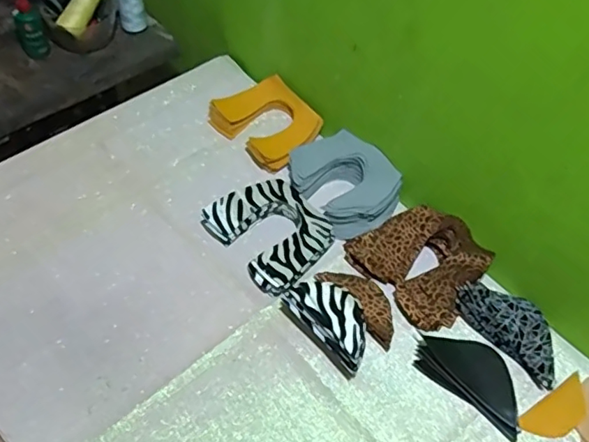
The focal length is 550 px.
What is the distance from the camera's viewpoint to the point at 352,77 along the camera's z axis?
765mm

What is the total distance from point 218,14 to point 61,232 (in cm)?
46.8

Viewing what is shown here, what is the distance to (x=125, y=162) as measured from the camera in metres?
0.824

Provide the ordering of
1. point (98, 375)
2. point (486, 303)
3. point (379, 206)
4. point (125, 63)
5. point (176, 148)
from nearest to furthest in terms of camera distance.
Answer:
point (98, 375) < point (486, 303) < point (379, 206) < point (176, 148) < point (125, 63)

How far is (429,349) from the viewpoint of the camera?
668mm

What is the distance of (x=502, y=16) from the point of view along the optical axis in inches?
23.22

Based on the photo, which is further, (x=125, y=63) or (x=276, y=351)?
(x=125, y=63)

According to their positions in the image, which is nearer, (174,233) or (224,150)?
(174,233)

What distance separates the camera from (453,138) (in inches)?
28.09

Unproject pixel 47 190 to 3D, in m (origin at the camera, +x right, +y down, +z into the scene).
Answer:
(-0.352, -0.042, 0.769)

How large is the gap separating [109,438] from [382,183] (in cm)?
48.3

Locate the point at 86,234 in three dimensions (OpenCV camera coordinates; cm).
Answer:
(-28.8, 2.0, 74.4)

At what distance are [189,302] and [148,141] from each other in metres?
0.291

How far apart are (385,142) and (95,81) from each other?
508mm

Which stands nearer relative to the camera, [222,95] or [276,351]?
[276,351]

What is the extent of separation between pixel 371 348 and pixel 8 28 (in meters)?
0.815

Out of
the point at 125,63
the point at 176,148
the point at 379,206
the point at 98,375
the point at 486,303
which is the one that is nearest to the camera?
the point at 98,375

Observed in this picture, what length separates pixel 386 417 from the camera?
2.041 ft

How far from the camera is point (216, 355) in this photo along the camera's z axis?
646 millimetres

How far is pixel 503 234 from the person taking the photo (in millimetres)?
736

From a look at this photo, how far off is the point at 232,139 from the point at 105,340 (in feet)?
1.235

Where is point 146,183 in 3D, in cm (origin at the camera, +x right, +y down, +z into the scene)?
(-21.8, -5.3, 80.1)

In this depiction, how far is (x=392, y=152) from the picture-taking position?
30.80 inches
